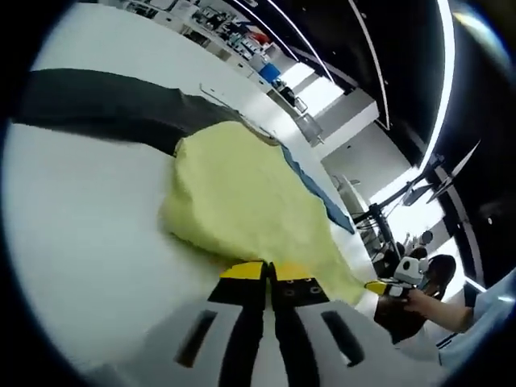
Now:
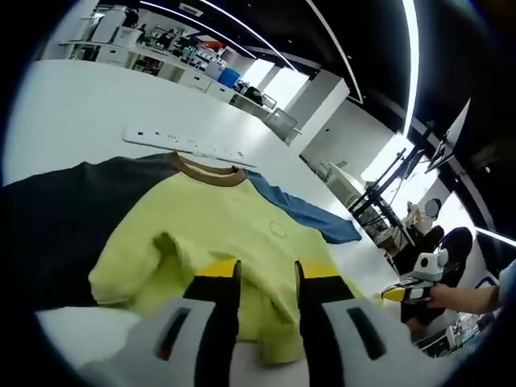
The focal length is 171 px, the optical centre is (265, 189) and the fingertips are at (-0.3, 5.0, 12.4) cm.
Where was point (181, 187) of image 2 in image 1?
[238, 130]
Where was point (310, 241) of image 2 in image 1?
[314, 204]
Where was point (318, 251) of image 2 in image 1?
[319, 219]
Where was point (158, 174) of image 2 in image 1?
[225, 116]
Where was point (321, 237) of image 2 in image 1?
[324, 207]
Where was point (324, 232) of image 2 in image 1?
[326, 206]
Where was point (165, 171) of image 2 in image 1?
[230, 116]
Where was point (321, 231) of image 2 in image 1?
[324, 203]
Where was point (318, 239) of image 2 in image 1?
[320, 205]
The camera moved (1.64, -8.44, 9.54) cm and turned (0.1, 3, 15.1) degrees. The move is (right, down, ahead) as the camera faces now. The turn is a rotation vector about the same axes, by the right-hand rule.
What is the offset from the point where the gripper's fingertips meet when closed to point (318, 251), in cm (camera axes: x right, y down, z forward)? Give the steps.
Same point in image 1: (319, 219)
Lens distortion: too large to triangulate
Depth ≈ 26.3 cm
Right of the camera ≈ 8.9 cm
Down from the camera ≈ 10.4 cm
From the fingertips = (right, down, depth) − fingertips = (8.9, 10.4, 26.3) − (-0.3, 5.0, 12.4) = (9.2, 5.4, 13.9) cm
Between the fingers? no
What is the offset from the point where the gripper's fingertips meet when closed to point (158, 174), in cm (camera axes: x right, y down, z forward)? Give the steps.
Same point in image 1: (225, 116)
Lens distortion: too large to triangulate
Depth ≈ 17.8 cm
Right of the camera ≈ -13.1 cm
Down from the camera ≈ -1.8 cm
From the fingertips = (right, down, depth) − fingertips = (-13.1, -1.8, 17.8) − (-0.3, 5.0, 12.4) = (-12.8, -6.8, 5.4) cm
Between the fingers? no
